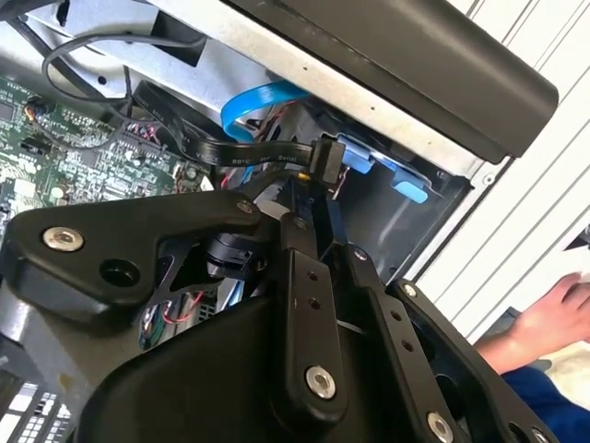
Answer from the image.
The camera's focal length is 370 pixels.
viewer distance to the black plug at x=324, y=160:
12 centimeters
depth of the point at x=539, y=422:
9 centimeters
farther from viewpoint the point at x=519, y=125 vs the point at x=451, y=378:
the point at x=519, y=125
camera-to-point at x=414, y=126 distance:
14 centimeters
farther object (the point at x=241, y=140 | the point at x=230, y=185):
the point at x=230, y=185
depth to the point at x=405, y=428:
7 centimeters
